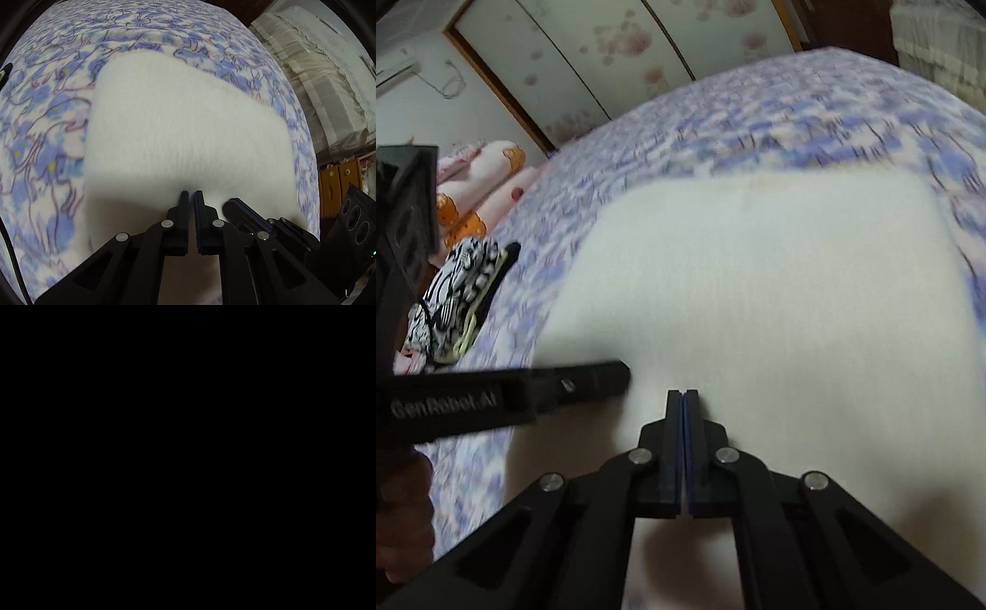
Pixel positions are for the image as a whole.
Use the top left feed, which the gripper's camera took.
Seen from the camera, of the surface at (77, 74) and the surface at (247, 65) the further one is the surface at (247, 65).
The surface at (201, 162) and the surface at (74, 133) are 155 mm apart.
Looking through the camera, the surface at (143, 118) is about 132 mm away.
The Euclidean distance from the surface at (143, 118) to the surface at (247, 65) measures 346 mm.
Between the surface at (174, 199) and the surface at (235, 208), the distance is 60 mm.
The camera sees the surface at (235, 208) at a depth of 130 mm.
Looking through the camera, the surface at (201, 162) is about 141 mm away.
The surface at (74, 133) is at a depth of 134 mm.
